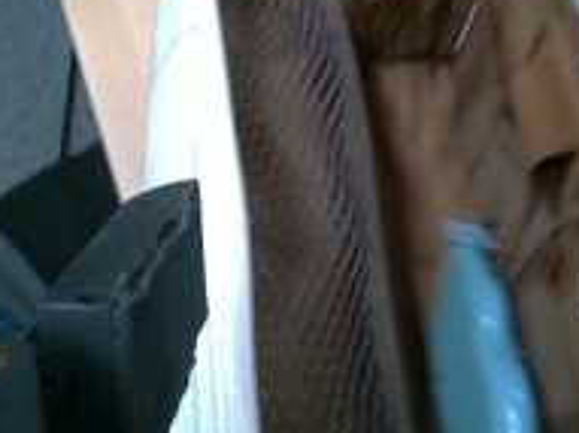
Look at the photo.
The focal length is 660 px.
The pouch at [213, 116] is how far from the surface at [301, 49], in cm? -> 5.1 centimetres
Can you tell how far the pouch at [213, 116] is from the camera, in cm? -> 15.0 centimetres
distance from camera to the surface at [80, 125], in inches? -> 41.0 inches
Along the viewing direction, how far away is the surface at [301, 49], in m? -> 0.189 metres
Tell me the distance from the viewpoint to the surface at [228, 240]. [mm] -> 138 millimetres
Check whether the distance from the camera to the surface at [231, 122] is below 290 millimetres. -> yep
